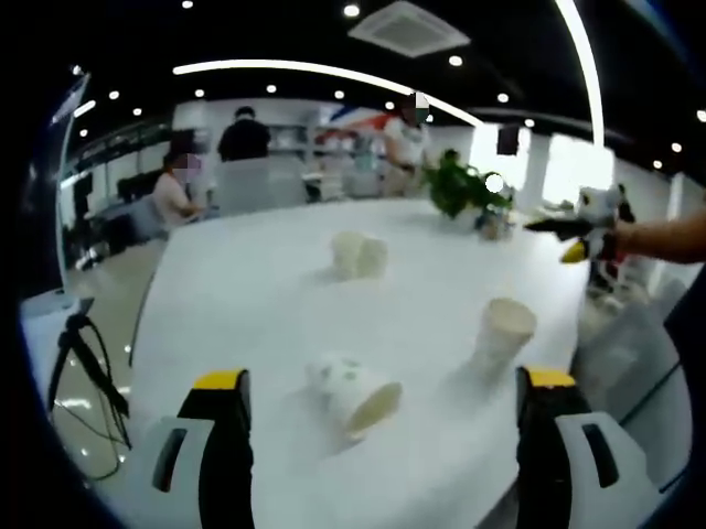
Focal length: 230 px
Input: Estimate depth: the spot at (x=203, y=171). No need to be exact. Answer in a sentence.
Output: Relative to the camera, the spot at (x=203, y=171) sits at a depth of 2.15 m.
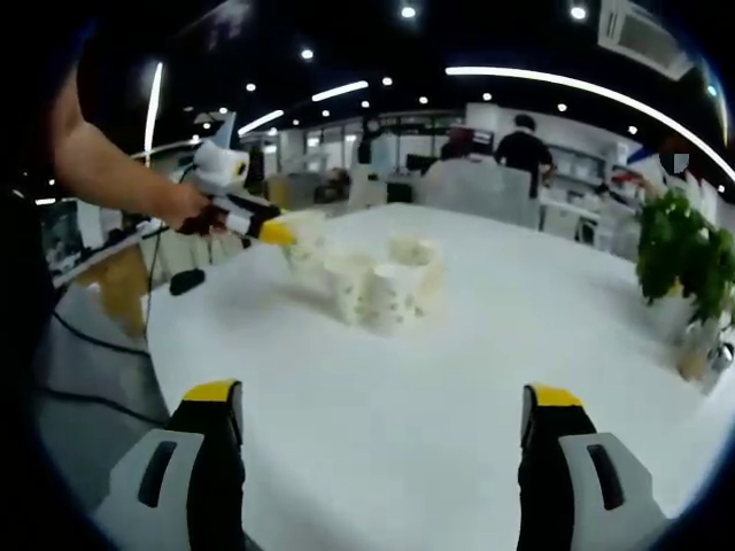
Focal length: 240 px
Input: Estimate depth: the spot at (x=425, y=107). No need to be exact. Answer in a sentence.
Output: Relative to the camera, the spot at (x=425, y=107) sits at a depth of 4.35 m.
